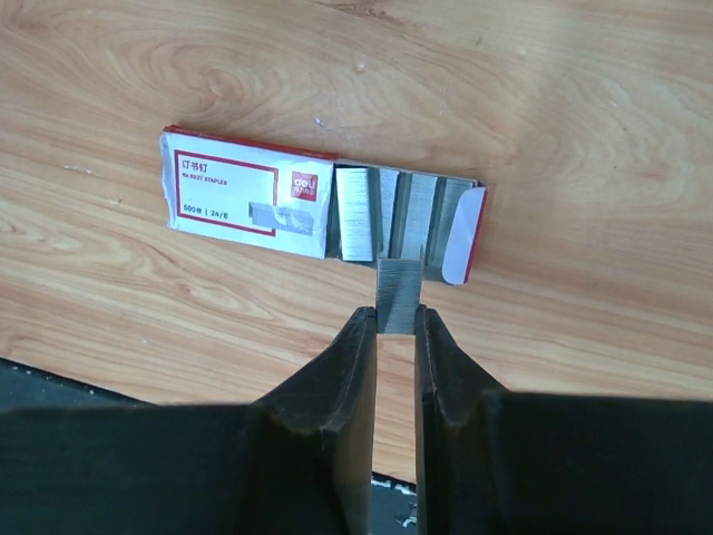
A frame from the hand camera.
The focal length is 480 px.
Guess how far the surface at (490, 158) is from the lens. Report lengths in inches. 6.6
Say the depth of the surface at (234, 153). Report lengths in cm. 18.0
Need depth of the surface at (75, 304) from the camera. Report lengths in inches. 9.6
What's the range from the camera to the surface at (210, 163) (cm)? 18.4
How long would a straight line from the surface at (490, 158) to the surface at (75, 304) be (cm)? 20.9
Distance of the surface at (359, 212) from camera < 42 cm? yes
